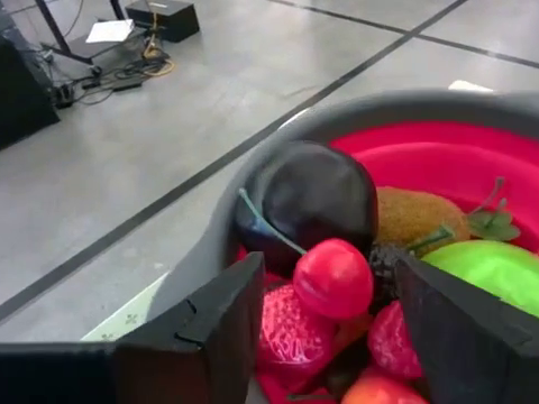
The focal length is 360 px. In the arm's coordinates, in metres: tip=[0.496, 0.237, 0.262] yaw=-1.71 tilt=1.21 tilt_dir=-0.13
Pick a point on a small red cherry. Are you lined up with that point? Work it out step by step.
Small red cherry: at (331, 275)
Spot straight below the gripper: (332, 268)
Error right in the image ≈ 0.000 m
Error up in the image ≈ -0.003 m
Image right, in the arm's axes = (cos(yaw), sin(yaw)) = (cos(-1.71), sin(-1.71)) = (-0.139, -0.990)
Image up, in the arm's axes = (-sin(yaw), cos(yaw)) = (0.990, -0.139)
Move = error right × image right + error up × image up = 0.000 × (-0.139, -0.990) + (-0.003) × (0.990, -0.139) = (-0.003, 0.000) m
Goal = tip + move = (0.496, 0.237) + (-0.003, 0.000) = (0.493, 0.237) m
Distance to move = √((-0.003)² + 0.000²) = 0.003 m
Lined up (within 0.02 m)? 0.003 < 0.02, so yes
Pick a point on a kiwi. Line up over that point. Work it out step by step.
Kiwi: at (419, 217)
Spot straight below the gripper: (332, 268)
Error right in the image ≈ 0.044 m
Error up in the image ≈ 0.051 m
Image right, in the arm's axes = (cos(yaw), sin(yaw)) = (cos(-1.71), sin(-1.71)) = (-0.139, -0.990)
Image up, in the arm's axes = (-sin(yaw), cos(yaw)) = (0.990, -0.139)
Move = error right × image right + error up × image up = 0.044 × (-0.139, -0.990) + 0.051 × (0.990, -0.139) = (0.044, -0.051) m
Goal = tip + move = (0.496, 0.237) + (0.044, -0.051) = (0.540, 0.186) m
Distance to move = √(0.044² + (-0.051)²) = 0.067 m
Lined up before moving (within 0.02 m)? 0.067 ≥ 0.02, so no
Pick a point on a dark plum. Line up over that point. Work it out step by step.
Dark plum: at (312, 195)
Spot straight below the gripper: (332, 268)
Error right in the image ≈ -0.004 m
Error up in the image ≈ 0.031 m
Image right, in the arm's axes = (cos(yaw), sin(yaw)) = (cos(-1.71), sin(-1.71)) = (-0.139, -0.990)
Image up, in the arm's axes = (-sin(yaw), cos(yaw)) = (0.990, -0.139)
Move = error right × image right + error up × image up = -0.004 × (-0.139, -0.990) + 0.031 × (0.990, -0.139) = (0.031, 0.000) m
Goal = tip + move = (0.496, 0.237) + (0.031, 0.000) = (0.527, 0.237) m
Distance to move = √(0.031² + 0.000²) = 0.031 m
Lined up before moving (within 0.02 m)? 0.031 ≥ 0.02, so no
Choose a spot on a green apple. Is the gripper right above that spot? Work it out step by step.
Green apple: at (503, 275)
Spot straight below the gripper: (332, 268)
Error right in the image ≈ 0.058 m
Error up in the image ≈ 0.005 m
Image right, in the arm's axes = (cos(yaw), sin(yaw)) = (cos(-1.71), sin(-1.71)) = (-0.139, -0.990)
Image up, in the arm's axes = (-sin(yaw), cos(yaw)) = (0.990, -0.139)
Move = error right × image right + error up × image up = 0.058 × (-0.139, -0.990) + 0.005 × (0.990, -0.139) = (-0.003, -0.058) m
Goal = tip + move = (0.496, 0.237) + (-0.003, -0.058) = (0.493, 0.179) m
Distance to move = √((-0.003)² + (-0.058)²) = 0.058 m
Lined up (within 0.02 m)? 0.058 ≥ 0.02, so no
